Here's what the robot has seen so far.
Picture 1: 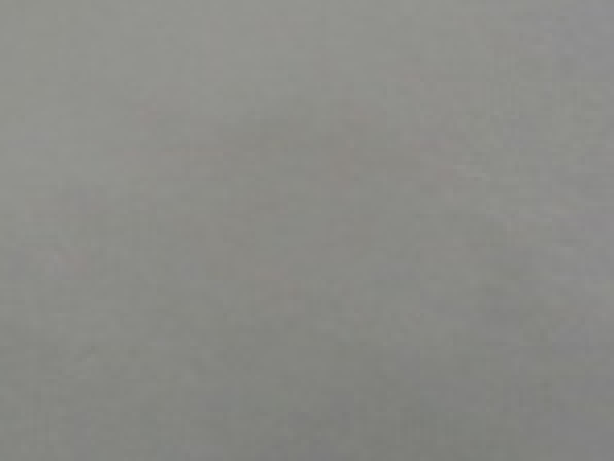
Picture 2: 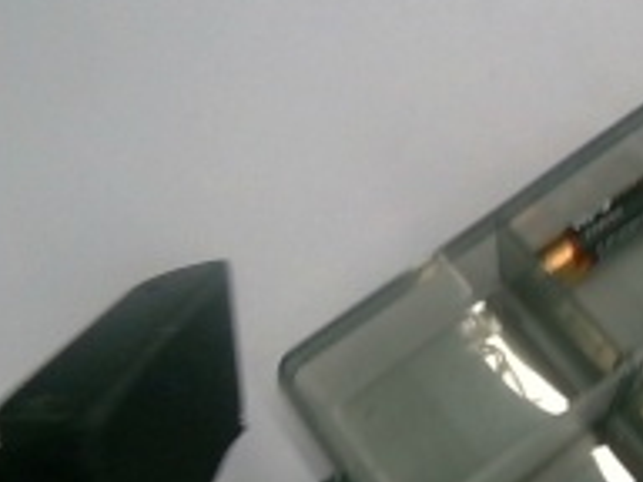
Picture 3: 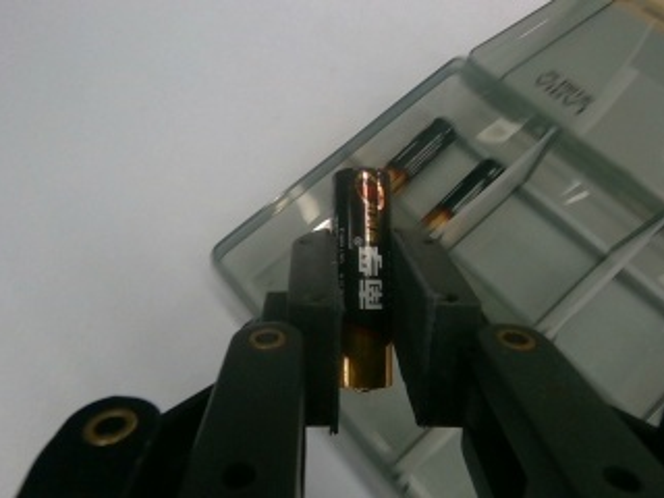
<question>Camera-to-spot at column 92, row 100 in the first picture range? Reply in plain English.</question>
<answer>21.3 cm, roughly.</answer>
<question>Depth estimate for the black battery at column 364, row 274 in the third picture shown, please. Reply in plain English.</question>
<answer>Approximately 9.2 cm.</answer>
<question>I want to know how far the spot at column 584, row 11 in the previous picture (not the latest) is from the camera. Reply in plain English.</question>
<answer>Looks like 24.6 cm.</answer>
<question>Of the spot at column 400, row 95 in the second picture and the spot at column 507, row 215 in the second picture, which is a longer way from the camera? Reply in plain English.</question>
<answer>The spot at column 400, row 95 in the second picture.</answer>
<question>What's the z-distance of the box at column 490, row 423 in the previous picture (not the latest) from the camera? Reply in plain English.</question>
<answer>Depth: 19.1 cm.</answer>
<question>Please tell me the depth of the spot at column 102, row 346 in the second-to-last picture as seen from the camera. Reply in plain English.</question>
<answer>Looks like 7.7 cm.</answer>
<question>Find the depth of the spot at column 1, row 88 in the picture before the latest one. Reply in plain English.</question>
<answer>29.0 cm, roughly.</answer>
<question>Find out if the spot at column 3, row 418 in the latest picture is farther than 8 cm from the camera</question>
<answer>yes</answer>
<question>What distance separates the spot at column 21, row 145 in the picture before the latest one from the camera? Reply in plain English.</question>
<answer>27.5 cm, roughly.</answer>
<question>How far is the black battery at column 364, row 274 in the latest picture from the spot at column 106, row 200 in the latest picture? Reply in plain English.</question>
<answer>About 17.7 cm.</answer>
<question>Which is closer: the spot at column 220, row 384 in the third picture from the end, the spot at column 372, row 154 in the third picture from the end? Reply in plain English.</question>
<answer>The spot at column 220, row 384 in the third picture from the end, it seems.</answer>
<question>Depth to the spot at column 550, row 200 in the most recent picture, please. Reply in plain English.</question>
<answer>Somewhere near 20.2 cm.</answer>
